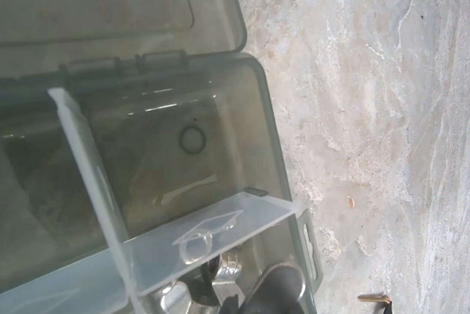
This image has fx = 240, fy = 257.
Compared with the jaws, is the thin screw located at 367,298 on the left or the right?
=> Right
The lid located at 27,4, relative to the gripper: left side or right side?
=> Left
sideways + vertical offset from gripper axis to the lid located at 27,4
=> Left: 0.098 m, up: 0.100 m
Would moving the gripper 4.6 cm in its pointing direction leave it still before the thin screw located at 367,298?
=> Yes
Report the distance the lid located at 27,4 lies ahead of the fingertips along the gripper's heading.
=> 0.065 m
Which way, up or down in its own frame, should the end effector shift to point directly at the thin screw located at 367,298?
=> Down
